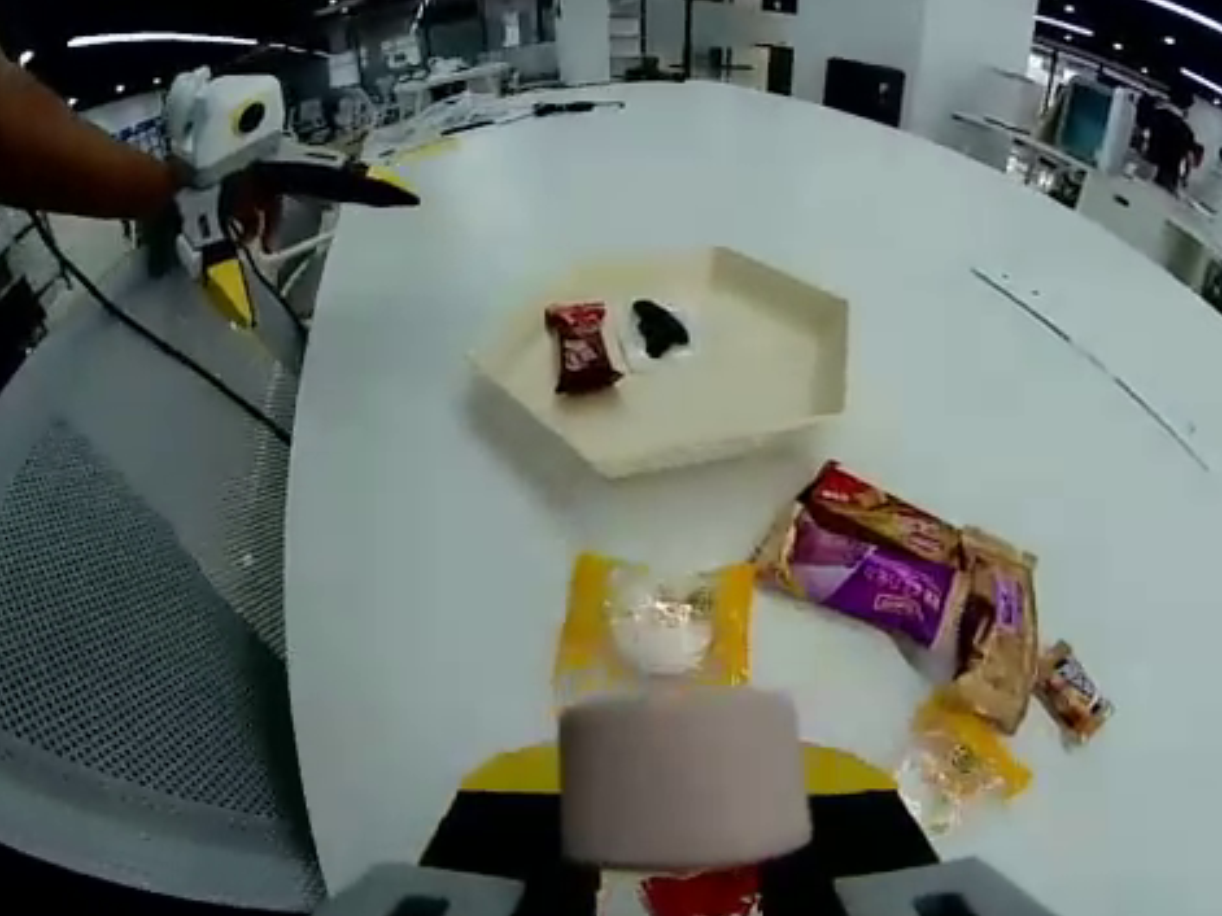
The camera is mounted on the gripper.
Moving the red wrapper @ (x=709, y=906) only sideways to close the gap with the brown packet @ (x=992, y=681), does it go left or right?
right
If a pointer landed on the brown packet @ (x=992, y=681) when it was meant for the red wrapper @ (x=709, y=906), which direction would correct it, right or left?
left
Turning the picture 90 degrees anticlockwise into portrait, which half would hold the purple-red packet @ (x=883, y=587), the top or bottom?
top
